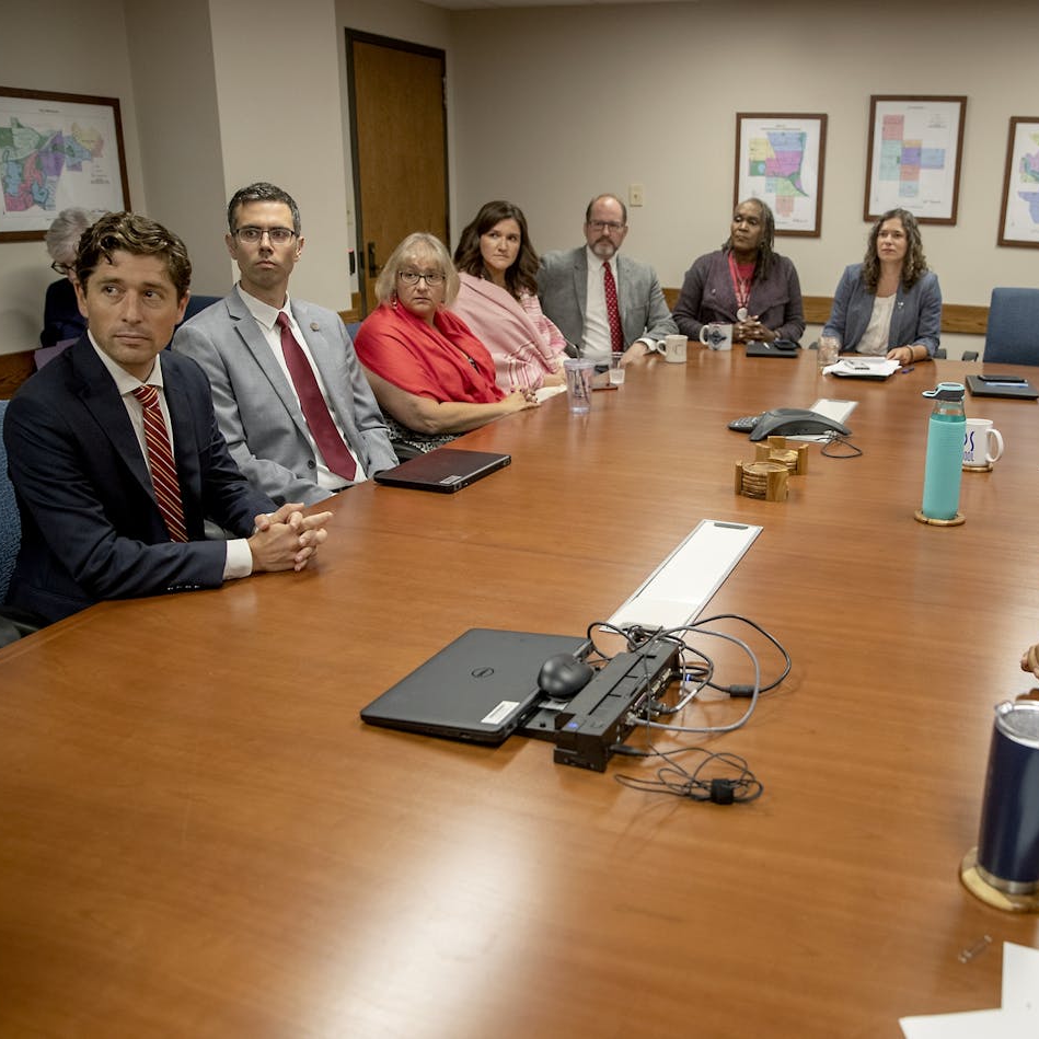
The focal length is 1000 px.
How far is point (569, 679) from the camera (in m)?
1.277
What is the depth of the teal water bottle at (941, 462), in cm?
201.4
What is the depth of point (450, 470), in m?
2.307
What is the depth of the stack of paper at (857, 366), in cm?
371.1
